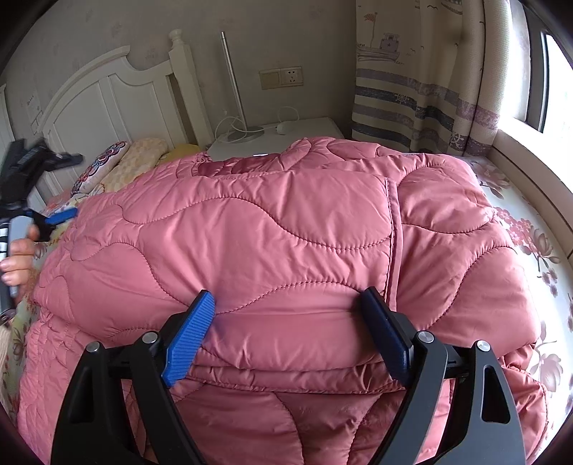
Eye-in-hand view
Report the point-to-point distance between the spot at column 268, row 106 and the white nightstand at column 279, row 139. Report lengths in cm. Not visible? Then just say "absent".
~24.8 cm.

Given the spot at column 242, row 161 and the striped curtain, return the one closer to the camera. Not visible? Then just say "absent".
The spot at column 242, row 161.

